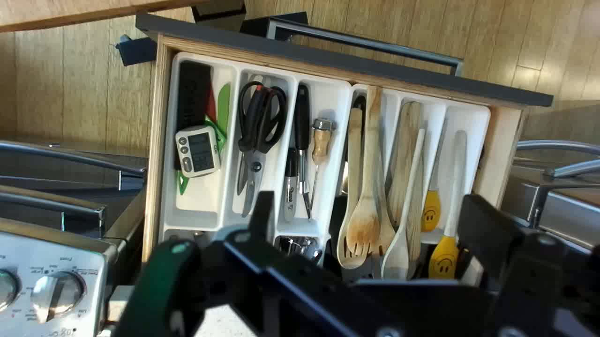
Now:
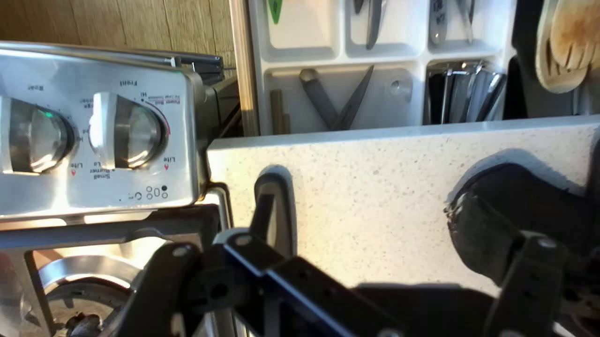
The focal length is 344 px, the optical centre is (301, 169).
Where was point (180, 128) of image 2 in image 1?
[94, 291]
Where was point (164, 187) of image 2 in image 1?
[74, 329]
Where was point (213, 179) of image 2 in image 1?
[109, 319]
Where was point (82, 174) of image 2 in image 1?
[19, 317]
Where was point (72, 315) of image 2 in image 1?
out of view
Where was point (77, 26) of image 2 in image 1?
[16, 91]
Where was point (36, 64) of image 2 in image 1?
[4, 241]
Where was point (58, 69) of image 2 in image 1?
[19, 246]
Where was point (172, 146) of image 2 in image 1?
[86, 302]
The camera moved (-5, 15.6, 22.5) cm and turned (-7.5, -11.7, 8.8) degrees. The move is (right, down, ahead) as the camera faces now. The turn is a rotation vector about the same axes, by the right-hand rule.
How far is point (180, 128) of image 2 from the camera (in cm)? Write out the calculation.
Match in image 1: (94, 291)
Lens distortion: small
Corrected for the turn = (94, 291) rotated by (7.5, 11.7, -8.8) degrees = (201, 255)
Disparity in y = 255 - 128 = 127 px
Pixels from centre = 255 - 169 = 86 px
Depth = (focal length * move down - pixels from centre * move ahead) / disparity = (344 * 15.6 - 86 * 22.5) / 127 = (5366.4 - 1935) / 127 = 3431.4 / 127 = 27.0 cm
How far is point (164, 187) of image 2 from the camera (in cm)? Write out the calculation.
Match in image 1: (74, 329)
Lens distortion: small
Corrected for the turn = (74, 329) rotated by (7.5, 11.7, -8.8) degrees = (191, 288)
Disparity in y = 288 - 187 = 101 px
Pixels from centre = 288 - 169 = 119 px
Depth = (focal length * move down - pixels from centre * move ahead) / disparity = (344 * 15.6 - 119 * 22.5) / 101 = (5366.4 - 2677.5) / 101 = 2688.9 / 101 = 26.6 cm
